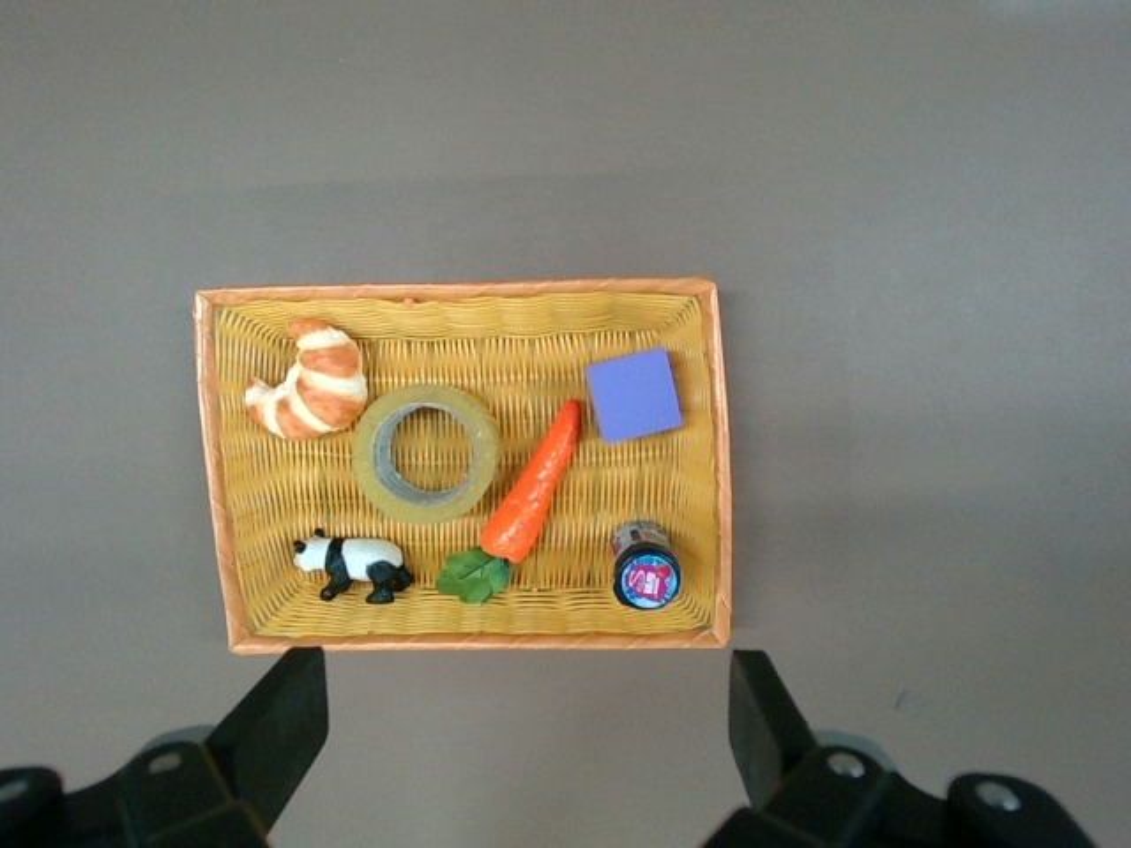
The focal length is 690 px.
If this image were displayed normally, would the tape show up on the left or right half?
Answer: left
Suppose the planner flips the frame vertically. Which side, right or left, holds the tape?
Answer: left
